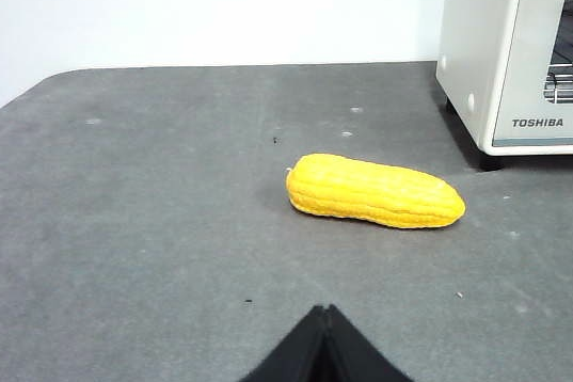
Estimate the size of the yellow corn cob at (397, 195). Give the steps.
Actual size ≈ 13.4 cm
Edges: (286, 178), (464, 206)
Apparent size = √((464 - 286)² + (206 - 178)²) = 180 px
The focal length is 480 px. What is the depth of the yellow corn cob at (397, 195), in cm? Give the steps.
Distance = focal length · actual size / apparent size = 480 · 13.4 / 180 = 35.7 cm
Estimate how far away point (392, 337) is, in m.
0.28
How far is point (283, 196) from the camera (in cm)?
40.8
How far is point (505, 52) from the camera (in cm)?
36.7
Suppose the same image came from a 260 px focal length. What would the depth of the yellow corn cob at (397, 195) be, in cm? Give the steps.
Distance = focal length · actual size / apparent size = 260 · 13.4 / 180 = 19.4 cm
